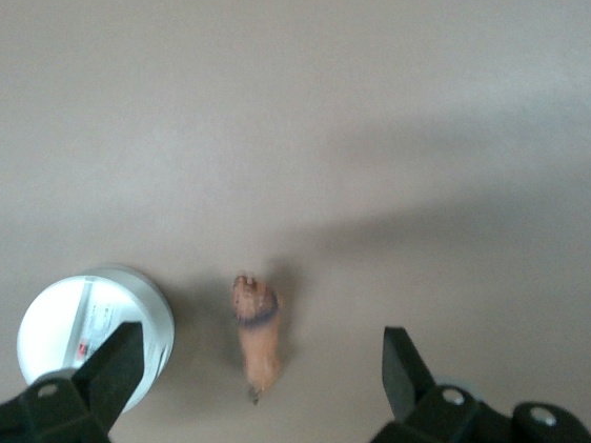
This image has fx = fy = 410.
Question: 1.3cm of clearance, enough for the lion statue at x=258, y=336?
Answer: no

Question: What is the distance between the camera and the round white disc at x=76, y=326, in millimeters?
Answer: 315mm

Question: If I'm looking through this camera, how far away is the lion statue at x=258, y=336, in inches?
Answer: 11.6in

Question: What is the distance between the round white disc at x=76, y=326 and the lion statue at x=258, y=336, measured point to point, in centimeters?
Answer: 14.5cm

